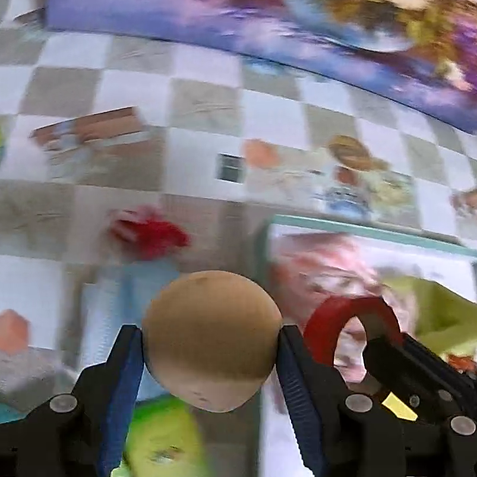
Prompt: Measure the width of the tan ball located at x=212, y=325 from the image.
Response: My estimate is 0.046 meters.

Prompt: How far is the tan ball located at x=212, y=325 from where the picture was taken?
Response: The tan ball located at x=212, y=325 sits about 0.114 meters away.

